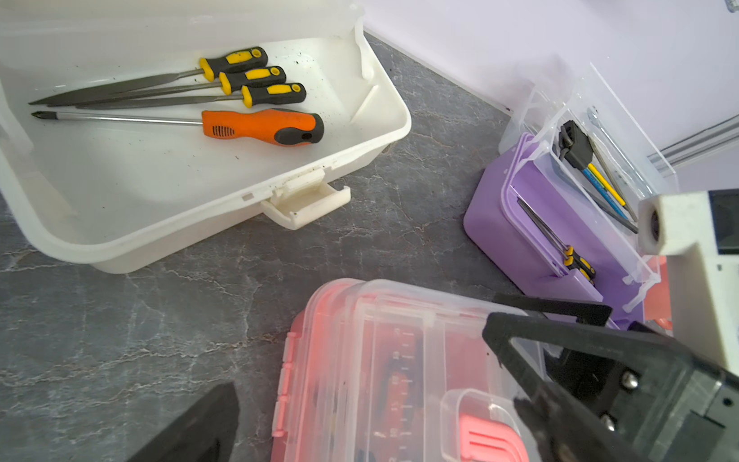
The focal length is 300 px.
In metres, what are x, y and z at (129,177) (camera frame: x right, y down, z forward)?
(-0.177, -0.037, 0.227)

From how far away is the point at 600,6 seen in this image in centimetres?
41.3

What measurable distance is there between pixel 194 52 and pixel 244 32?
51 mm

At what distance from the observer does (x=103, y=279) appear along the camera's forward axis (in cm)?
20.2

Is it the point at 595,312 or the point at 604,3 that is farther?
the point at 604,3

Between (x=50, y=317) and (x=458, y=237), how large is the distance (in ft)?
1.18

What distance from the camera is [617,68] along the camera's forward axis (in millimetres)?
495

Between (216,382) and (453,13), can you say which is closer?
(216,382)

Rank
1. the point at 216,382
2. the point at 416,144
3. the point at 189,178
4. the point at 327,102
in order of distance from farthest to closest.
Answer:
the point at 416,144, the point at 327,102, the point at 189,178, the point at 216,382

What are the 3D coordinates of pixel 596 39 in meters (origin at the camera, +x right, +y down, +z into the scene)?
(0.349, -0.276, 0.454)

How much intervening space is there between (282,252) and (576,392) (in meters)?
0.22

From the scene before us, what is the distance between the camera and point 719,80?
512 mm

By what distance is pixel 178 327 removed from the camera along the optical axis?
0.700 ft

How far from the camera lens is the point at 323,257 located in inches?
11.03

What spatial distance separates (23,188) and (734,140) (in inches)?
39.38

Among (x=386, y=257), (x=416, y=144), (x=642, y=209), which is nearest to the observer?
(x=642, y=209)

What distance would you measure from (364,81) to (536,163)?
23.1 cm

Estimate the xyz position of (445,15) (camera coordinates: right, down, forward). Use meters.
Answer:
(0.109, -0.286, 0.426)

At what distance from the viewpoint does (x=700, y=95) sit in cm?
53.8

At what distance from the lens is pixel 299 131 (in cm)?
27.4

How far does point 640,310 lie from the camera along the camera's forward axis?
0.39m

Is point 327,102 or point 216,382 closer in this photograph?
point 216,382

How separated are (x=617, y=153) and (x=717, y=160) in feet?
1.34
